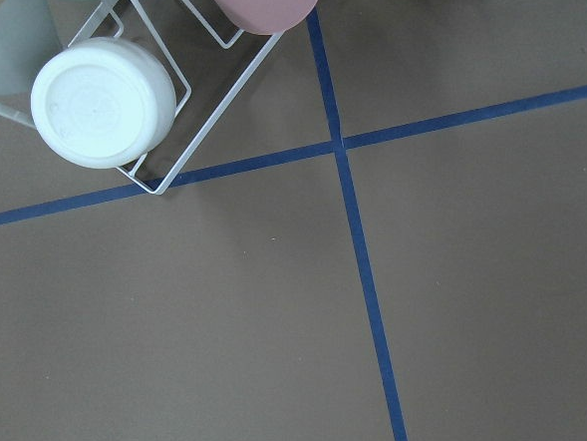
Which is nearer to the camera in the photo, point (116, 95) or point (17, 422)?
point (116, 95)

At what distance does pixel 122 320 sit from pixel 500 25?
0.39 meters

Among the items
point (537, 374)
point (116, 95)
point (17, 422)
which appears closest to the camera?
point (116, 95)

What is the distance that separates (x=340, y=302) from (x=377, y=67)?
7.54 inches

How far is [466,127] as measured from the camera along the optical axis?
37.0 cm

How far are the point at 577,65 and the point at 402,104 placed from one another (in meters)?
0.14

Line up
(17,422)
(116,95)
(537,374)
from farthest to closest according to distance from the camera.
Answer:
(17,422) → (537,374) → (116,95)

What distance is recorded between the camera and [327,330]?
0.37 meters

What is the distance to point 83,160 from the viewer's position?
0.23 metres

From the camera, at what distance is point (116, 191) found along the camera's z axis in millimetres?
384

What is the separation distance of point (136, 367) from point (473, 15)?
15.56 inches

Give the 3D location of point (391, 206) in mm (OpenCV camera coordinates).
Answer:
(79, -12, 372)

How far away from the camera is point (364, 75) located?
0.38 metres

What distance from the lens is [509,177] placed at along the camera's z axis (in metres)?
0.37

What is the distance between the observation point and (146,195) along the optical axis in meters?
0.38

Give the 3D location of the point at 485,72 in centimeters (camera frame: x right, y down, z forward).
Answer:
(15.3, -11.8, 36.9)

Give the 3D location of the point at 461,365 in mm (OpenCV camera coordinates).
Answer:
(135, 116, 367)

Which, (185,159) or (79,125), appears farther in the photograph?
(185,159)

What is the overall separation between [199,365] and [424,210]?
0.22 metres

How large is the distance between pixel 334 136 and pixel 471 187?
0.384 feet

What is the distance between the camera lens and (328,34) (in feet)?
1.24

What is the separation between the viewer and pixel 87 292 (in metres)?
0.39
